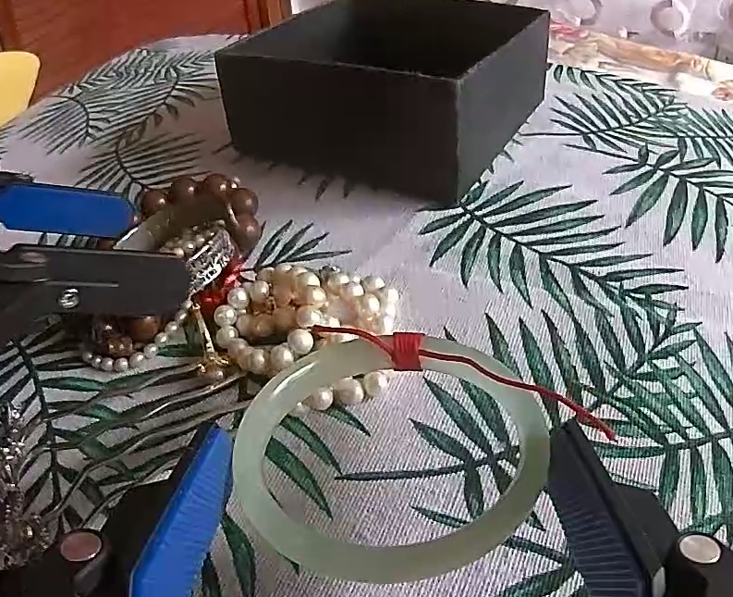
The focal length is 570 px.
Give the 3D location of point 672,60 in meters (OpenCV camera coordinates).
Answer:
(0.713, -0.557, 1.112)

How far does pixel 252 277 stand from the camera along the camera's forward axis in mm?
213

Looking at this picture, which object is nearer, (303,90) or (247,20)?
(303,90)

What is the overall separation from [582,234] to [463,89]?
0.244 feet

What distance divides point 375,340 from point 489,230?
0.315 ft

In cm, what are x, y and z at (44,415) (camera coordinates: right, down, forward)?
(-11.1, 4.0, 17.1)

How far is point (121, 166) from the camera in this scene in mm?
296

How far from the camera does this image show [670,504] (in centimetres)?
13.0

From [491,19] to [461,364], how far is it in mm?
228

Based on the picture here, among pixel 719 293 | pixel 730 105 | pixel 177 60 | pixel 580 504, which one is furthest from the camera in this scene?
pixel 177 60

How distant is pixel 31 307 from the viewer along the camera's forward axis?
0.385ft

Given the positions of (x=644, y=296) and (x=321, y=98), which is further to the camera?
(x=321, y=98)

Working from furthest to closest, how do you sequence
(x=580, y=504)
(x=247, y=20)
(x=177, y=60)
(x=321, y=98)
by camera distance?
1. (x=247, y=20)
2. (x=177, y=60)
3. (x=321, y=98)
4. (x=580, y=504)

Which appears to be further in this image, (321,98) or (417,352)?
(321,98)

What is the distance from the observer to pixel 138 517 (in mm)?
84

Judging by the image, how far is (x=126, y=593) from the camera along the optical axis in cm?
6.9

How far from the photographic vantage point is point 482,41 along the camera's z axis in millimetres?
292

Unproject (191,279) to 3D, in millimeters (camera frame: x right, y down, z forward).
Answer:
(-51, -5, 162)

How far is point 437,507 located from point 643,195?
17.3 centimetres

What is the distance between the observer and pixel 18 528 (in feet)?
0.44

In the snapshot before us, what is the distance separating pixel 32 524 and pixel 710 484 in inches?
7.61

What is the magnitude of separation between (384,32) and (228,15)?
1.14 metres

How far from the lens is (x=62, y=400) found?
0.574ft
